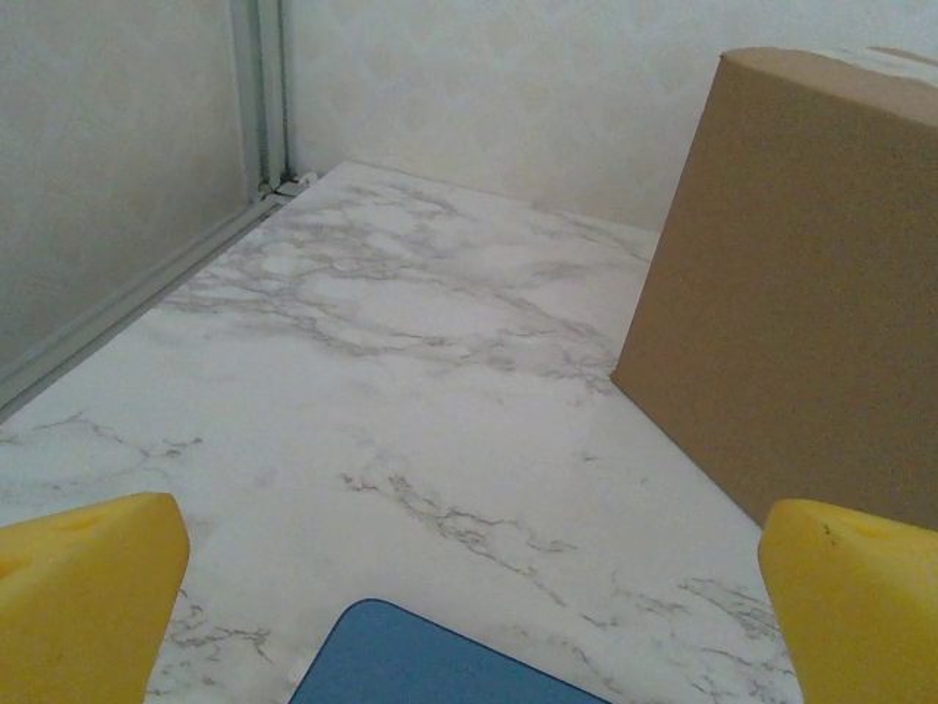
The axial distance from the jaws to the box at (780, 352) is 12.4 cm.
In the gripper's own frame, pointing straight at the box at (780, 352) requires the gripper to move down.
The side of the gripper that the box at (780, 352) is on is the right.
